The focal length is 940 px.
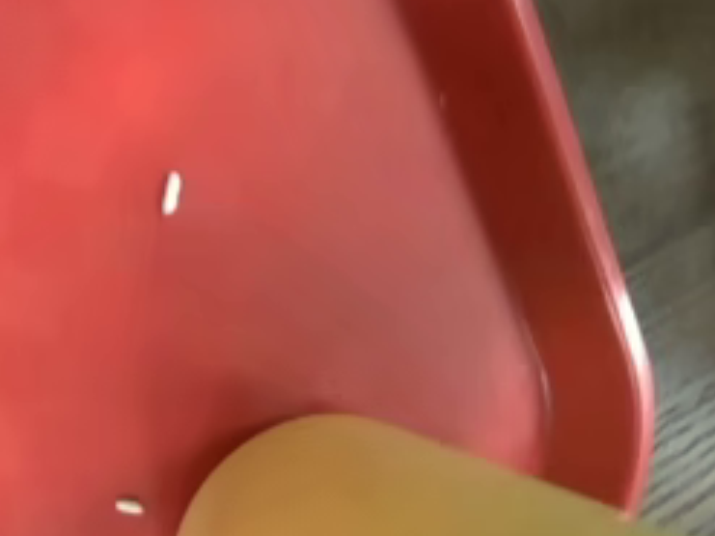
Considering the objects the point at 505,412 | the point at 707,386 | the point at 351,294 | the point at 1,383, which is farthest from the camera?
the point at 707,386

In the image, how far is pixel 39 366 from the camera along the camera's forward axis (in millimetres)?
149

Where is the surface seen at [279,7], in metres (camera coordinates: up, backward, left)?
(0.043, -0.158, 0.014)

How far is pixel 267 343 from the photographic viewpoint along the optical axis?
167 mm

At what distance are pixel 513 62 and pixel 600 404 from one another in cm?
7.3

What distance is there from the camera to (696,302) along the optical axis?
21.9 centimetres

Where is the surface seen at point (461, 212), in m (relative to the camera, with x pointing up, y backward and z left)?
(0.010, -0.182, -0.019)

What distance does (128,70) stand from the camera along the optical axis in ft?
0.49

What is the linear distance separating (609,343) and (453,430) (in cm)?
3.5

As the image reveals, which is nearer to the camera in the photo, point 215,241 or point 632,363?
point 215,241

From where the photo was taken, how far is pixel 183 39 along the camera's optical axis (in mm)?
152

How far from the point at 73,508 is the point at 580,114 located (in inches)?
4.85

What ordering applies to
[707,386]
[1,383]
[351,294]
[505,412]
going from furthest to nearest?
[707,386] → [505,412] → [351,294] → [1,383]

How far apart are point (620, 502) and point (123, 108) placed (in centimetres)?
12.6

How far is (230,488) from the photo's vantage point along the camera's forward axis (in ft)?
0.52

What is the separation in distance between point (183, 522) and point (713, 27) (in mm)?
147

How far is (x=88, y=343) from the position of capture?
0.500 feet

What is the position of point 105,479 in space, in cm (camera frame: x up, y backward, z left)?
(-3.7, -15.8, 4.4)

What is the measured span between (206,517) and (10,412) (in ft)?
0.12

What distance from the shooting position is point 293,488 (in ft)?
0.47

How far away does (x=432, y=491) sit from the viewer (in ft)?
0.42

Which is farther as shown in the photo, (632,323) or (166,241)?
(632,323)

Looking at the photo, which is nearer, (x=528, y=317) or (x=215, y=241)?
(x=215, y=241)
